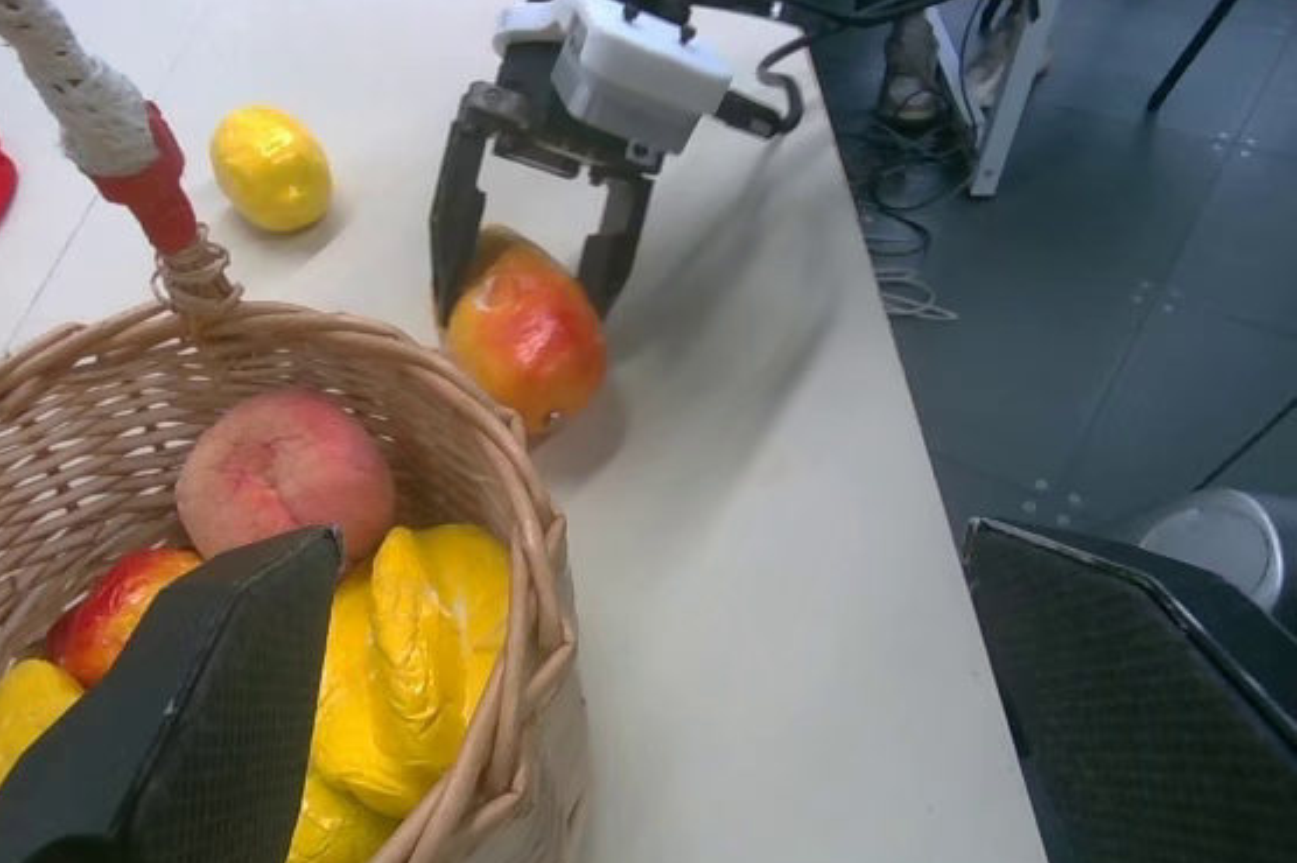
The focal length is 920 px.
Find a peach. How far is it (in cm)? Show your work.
Location: (283, 465)
Edges: (182, 468), (393, 482)
Apparent size = sqrt((393 - 182)^2 + (482 - 468)^2) = 211 px
Physical size: about 6.3 cm
Depth = focal length * physical size / apparent size = 920 * 6.3 / 211 = 27.5 cm
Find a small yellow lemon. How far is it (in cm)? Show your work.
Location: (274, 173)
Edges: (227, 115), (315, 221)
Apparent size = sqrt((315 - 227)^2 + (221 - 115)^2) = 138 px
Physical size: about 6.4 cm
Depth = focal length * physical size / apparent size = 920 * 6.4 / 138 = 42.7 cm
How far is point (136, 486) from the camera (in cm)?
29.1
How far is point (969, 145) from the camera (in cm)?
149.9
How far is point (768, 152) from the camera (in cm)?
46.3
